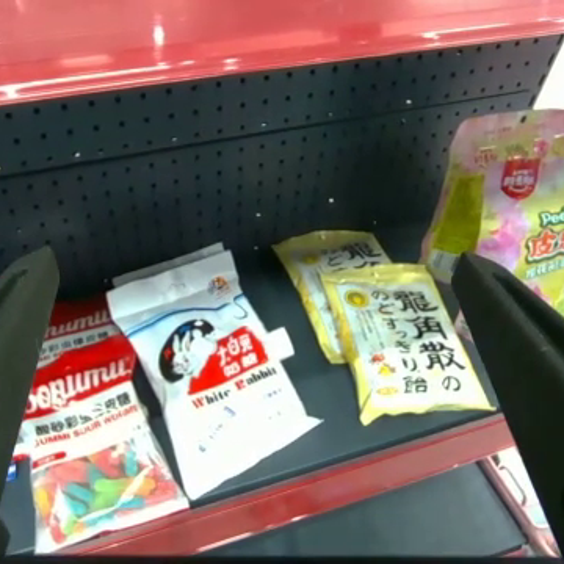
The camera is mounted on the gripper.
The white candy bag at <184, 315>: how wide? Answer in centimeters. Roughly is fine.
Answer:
12 centimeters
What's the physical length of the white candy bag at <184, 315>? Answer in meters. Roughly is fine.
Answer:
0.21 meters
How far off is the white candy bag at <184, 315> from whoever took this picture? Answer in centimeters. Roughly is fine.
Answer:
52 centimeters
